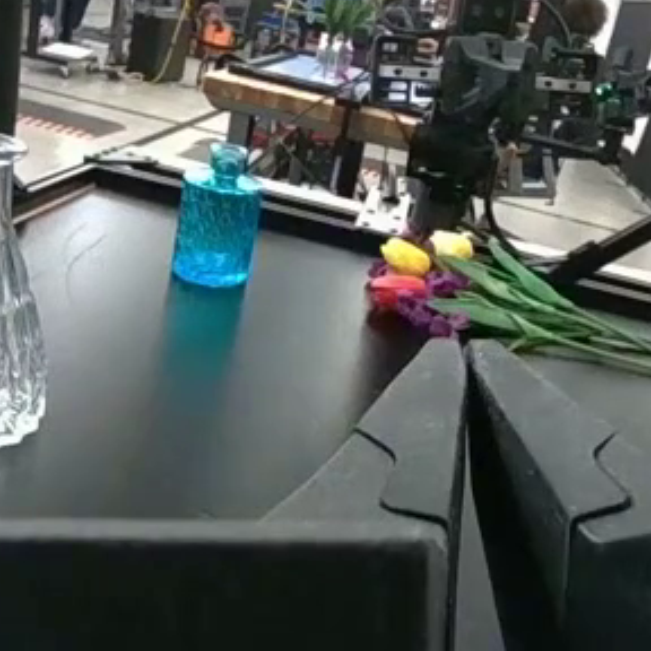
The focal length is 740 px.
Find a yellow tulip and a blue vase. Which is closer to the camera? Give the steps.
Yellow tulip: at (405, 256), depth ≈ 65.8 cm
Blue vase: at (220, 191), depth ≈ 57.7 cm
Compare the depths: 57.7 < 65.8
Closer: blue vase
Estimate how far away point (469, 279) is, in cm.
66.3
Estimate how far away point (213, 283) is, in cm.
59.8
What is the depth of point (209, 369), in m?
0.480
